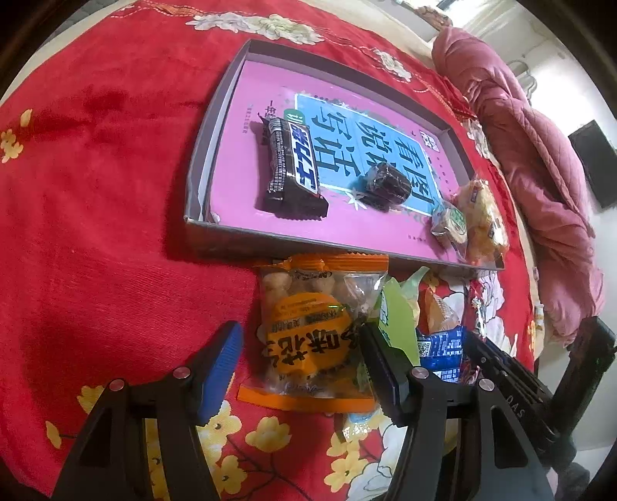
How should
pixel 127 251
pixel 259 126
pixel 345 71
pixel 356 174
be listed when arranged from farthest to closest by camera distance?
pixel 345 71, pixel 356 174, pixel 259 126, pixel 127 251

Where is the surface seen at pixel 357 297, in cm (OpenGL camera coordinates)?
(2.5, -1.5, -10.6)

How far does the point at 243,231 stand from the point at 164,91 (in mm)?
154

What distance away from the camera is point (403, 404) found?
64mm

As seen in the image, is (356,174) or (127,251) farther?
(356,174)

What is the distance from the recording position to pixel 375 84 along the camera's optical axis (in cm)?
21.7

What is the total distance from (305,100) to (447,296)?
22.8 cm

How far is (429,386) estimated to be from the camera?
0.065 metres

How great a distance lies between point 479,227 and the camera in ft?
0.639

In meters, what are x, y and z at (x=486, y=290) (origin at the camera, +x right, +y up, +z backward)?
(0.218, -0.031, -0.221)

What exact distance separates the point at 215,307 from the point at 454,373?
170 millimetres

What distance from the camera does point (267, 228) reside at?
0.447 feet

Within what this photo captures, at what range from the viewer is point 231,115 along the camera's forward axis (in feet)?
0.492

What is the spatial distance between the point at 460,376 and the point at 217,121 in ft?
0.932

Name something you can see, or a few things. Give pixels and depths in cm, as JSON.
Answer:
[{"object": "orange packet", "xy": [312, 335], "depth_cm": 10.0}, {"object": "chocolate bar", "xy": [291, 170], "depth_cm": 13.3}, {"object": "dark round sweet", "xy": [386, 185], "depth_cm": 15.8}, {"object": "yellow pastry", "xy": [482, 220], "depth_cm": 19.0}, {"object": "small biscuit", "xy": [449, 227], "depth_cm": 17.9}]

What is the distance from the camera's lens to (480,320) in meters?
0.191

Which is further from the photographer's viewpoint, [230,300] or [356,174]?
[356,174]

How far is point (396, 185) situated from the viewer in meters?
0.158
